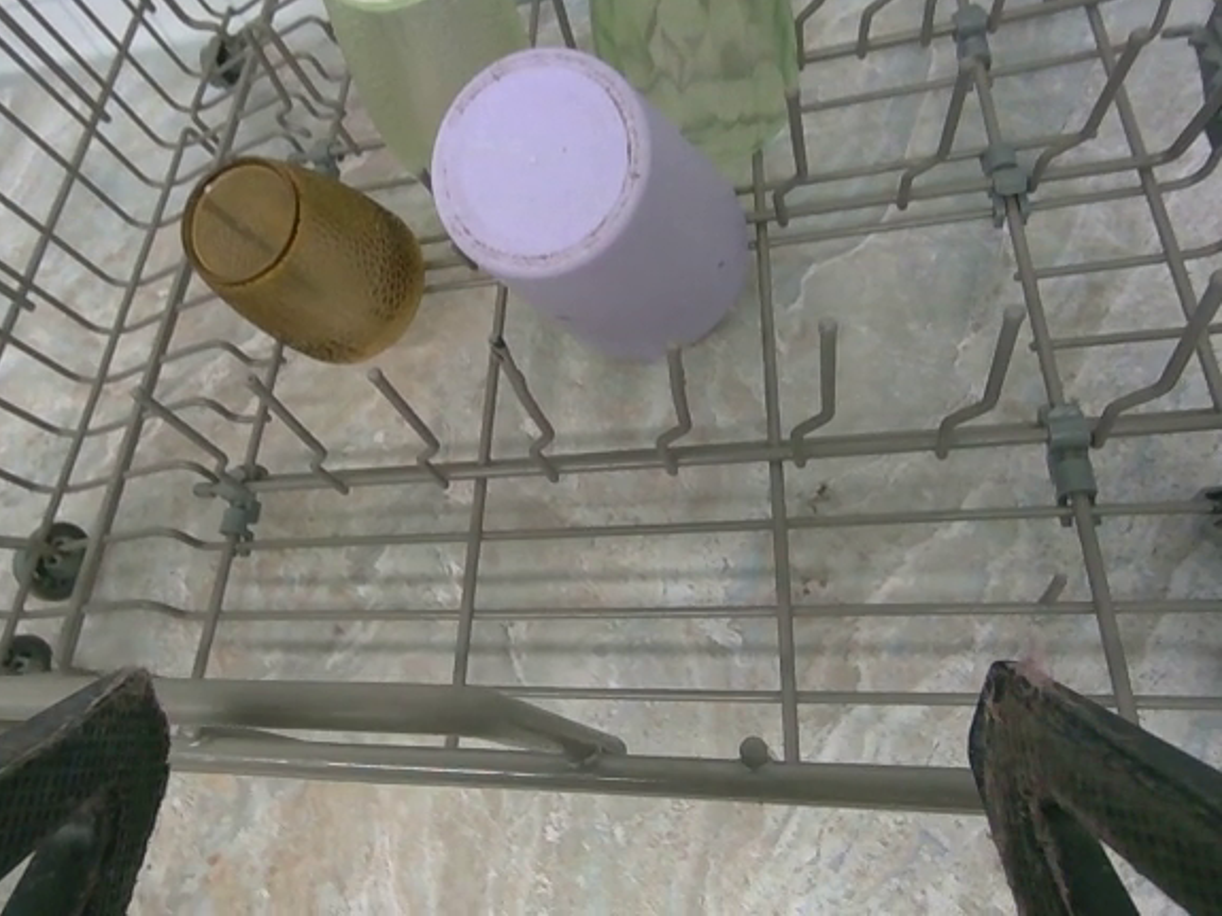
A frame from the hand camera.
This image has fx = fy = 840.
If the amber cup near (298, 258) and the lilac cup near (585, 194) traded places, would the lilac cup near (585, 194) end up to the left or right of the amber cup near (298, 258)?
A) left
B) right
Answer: A)
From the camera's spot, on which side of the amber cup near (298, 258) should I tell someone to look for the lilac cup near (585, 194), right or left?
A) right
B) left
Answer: A)
